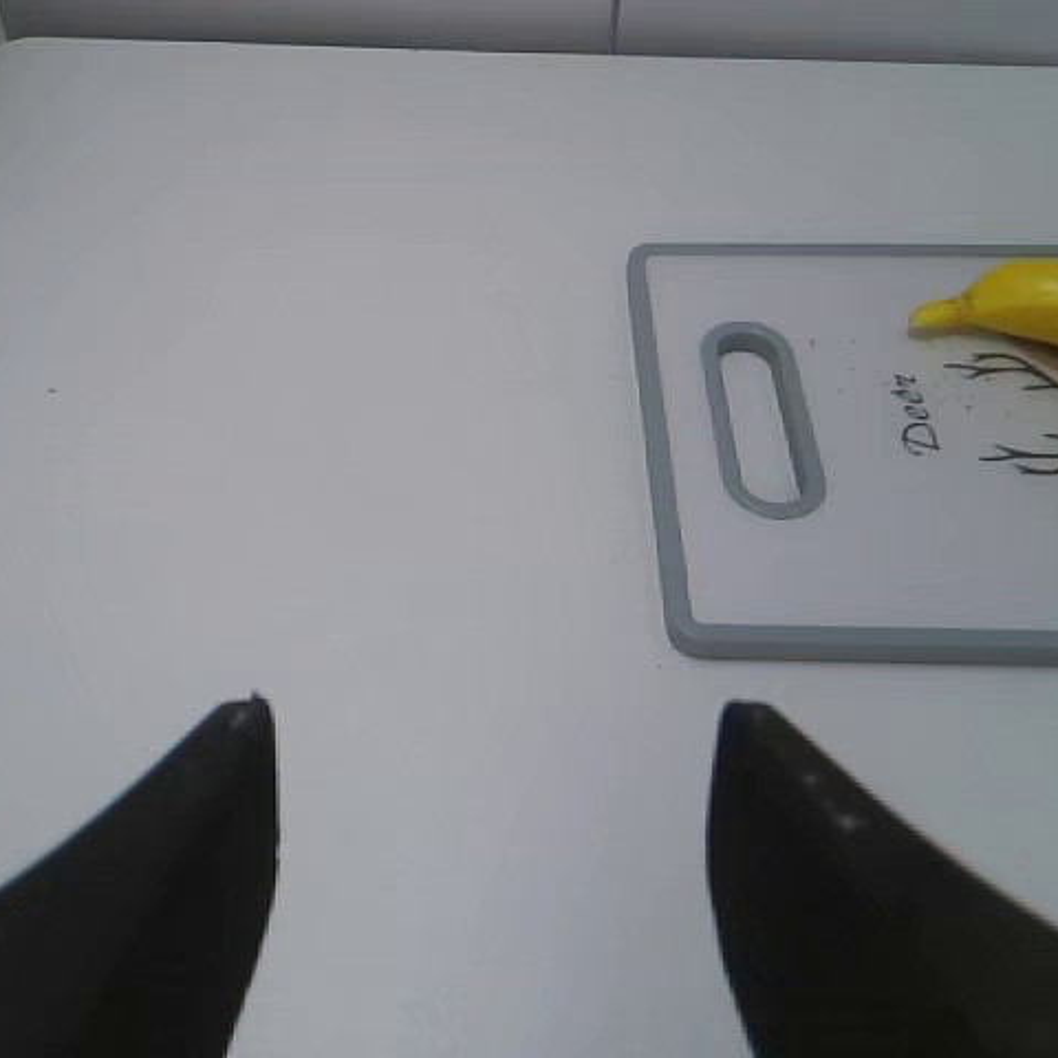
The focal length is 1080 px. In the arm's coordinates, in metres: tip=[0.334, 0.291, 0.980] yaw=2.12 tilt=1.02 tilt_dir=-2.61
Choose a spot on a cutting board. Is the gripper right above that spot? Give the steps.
Cutting board: at (688, 532)
Where the gripper would land: below the picture
Gap right in the picture ≈ 0.084 m
Gap up in the picture ≈ 0.197 m
Picture right, in the arm's axes = (cos(yaw), sin(yaw)) = (cos(2.12), sin(2.12)) = (-0.522, 0.853)
Picture up, in the arm's axes = (-sin(yaw), cos(yaw)) = (-0.853, -0.522)
Move = gap right × picture right + gap up × picture up = 0.084 × (-0.522, 0.853) + 0.197 × (-0.853, -0.522) = (-0.212, -0.031) m
Goal = tip + move = (0.334, 0.291) + (-0.212, -0.031) = (0.122, 0.260) m
Distance to move = √((-0.212)² + (-0.031)²) = 0.214 m
Lined up (within 0.02 m)? 0.214 ≥ 0.02, so no
